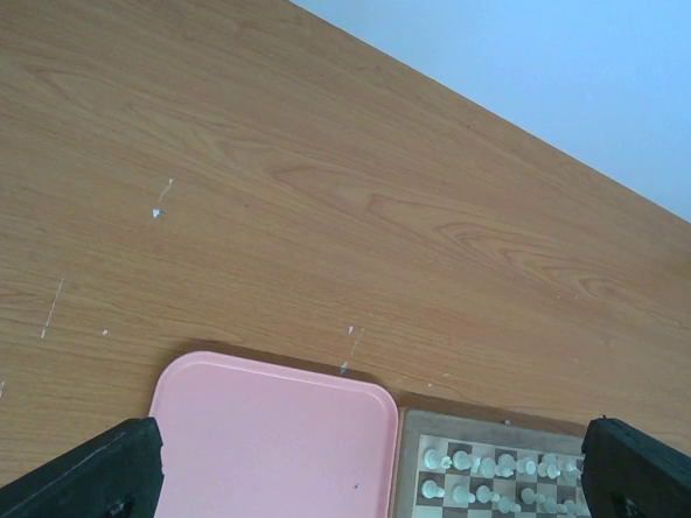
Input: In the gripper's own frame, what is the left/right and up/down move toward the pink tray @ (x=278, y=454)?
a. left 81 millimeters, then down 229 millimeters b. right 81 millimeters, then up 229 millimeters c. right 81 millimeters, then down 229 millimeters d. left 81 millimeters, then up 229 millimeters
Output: a.
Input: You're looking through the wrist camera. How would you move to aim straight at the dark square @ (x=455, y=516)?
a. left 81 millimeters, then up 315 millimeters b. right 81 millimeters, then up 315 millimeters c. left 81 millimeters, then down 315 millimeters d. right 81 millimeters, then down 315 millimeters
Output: d.
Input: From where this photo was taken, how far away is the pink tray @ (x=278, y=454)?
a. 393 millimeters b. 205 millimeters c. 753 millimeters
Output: a.
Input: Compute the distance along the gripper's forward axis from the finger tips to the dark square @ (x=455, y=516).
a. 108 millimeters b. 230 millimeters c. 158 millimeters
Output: b.
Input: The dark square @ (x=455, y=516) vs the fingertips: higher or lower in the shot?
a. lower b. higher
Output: a.
